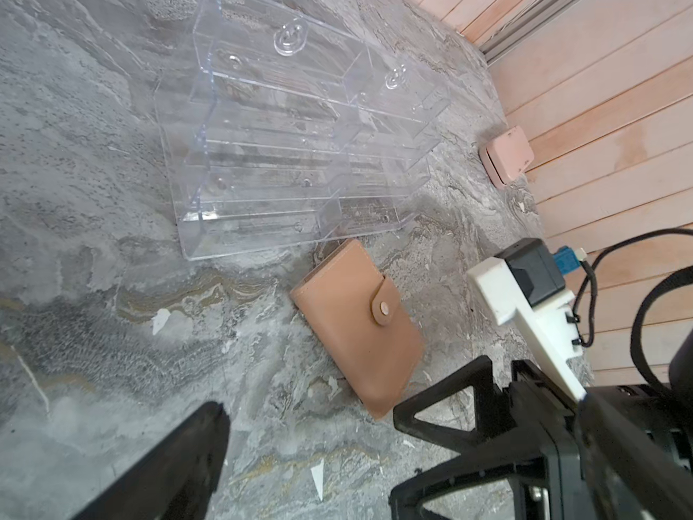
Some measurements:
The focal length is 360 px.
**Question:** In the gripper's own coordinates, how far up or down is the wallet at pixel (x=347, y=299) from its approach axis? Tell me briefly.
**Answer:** It's 8.3 cm down.

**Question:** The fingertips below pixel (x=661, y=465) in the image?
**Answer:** No.

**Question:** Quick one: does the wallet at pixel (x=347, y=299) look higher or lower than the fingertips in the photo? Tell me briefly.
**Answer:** In the photo, the wallet at pixel (x=347, y=299) appears higher than the fingertips.

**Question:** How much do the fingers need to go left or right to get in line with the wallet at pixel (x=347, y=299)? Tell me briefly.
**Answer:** Estimate: 3.9 cm to the left.

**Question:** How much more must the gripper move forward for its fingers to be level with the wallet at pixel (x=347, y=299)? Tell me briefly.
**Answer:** Approximately 14.2 cm.

